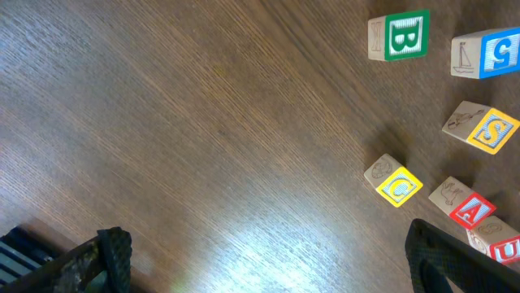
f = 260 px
(1) To push the cube at pixel (484, 50) toward the yellow-faced block at pixel (401, 185), which side of the cube at pixel (484, 50) does my hand go on, left or right, from the camera's view?
Solution: Right.
(2) To put a marker next to the yellow-faced block at pixel (401, 185) on the side farthest from the cube at pixel (484, 50), should it go on the right or left of the yellow-faced block at pixel (401, 185) in the photo?
Solution: Left.
(3) After mirroring the image left-to-right, which would appear higher, the yellow-faced block at pixel (401, 185) or the cube at pixel (484, 50)?
Solution: The cube.
(4) Viewed upside down, would the cube at pixel (484, 50) look higher in the photo than the yellow-faced block at pixel (401, 185)?
Solution: No.
